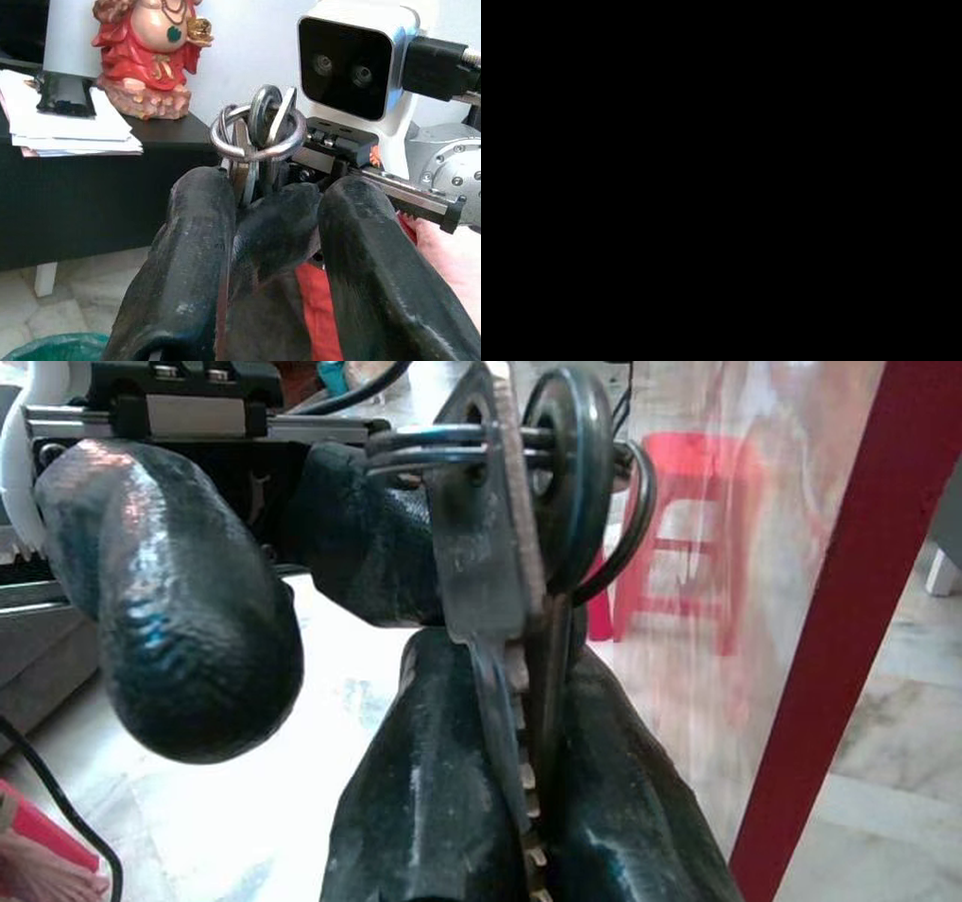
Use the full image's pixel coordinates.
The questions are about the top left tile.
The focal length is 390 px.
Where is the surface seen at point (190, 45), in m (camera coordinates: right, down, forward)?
(-0.127, -0.341, 0.966)

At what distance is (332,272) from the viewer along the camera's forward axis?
86mm

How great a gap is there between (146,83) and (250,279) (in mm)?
889

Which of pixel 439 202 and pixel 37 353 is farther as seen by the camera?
pixel 37 353

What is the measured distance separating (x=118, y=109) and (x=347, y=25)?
86.1 cm

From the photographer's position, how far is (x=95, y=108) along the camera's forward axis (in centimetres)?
83.9

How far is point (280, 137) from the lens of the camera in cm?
10.4

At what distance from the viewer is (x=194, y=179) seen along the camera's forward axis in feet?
0.295

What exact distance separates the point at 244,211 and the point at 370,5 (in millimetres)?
100

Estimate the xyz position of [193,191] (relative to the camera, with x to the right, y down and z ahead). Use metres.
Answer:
(-0.010, 0.003, 0.084)

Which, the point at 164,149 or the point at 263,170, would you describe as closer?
the point at 263,170

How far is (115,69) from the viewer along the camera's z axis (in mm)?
918

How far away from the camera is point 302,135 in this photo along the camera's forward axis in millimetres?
106

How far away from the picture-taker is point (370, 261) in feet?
0.218

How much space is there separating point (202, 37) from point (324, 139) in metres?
0.854

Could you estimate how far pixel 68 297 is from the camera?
1086mm

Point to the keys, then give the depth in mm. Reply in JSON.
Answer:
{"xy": [258, 133], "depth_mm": 102}
